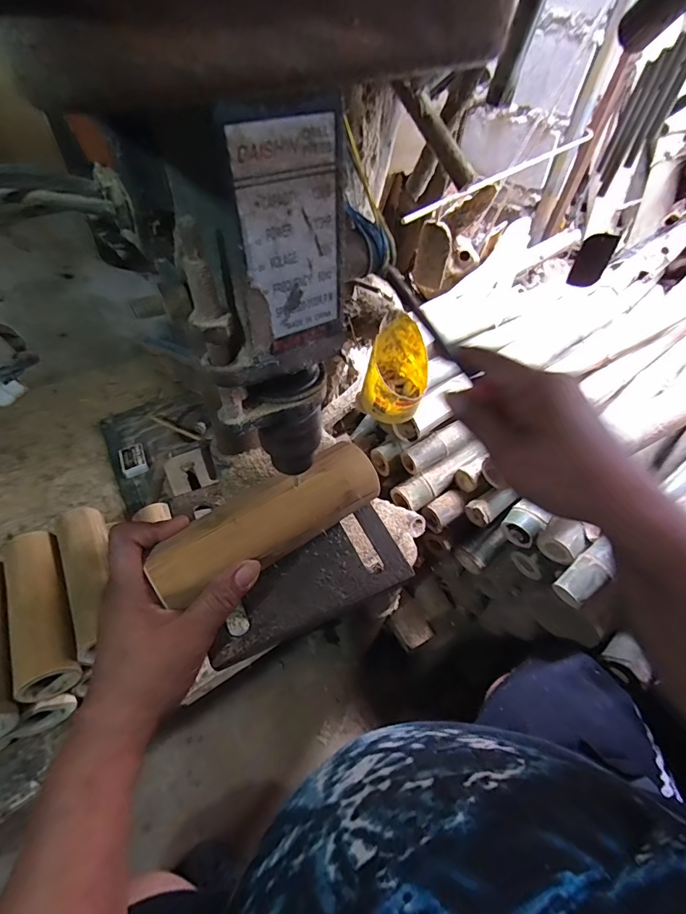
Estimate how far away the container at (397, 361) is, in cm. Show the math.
Edges: (409, 315), (381, 423)
Actual size ≈ 16.5 cm
Size in the image = √((409 - 381)² + (423 - 315)²) = 112 px
Focal length ≈ 430 px
Depth = focal length × actual size / size in the image = 430 × 16.5 / 112 = 63.3 cm
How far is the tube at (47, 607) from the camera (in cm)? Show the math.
Edges: (34, 531), (47, 699)
Actual size ≈ 18.2 cm
Size in the image = √((47 - 34)² + (699 - 531)²) = 169 px
Depth = focal length × actual size / size in the image = 430 × 18.2 / 169 = 46.3 cm
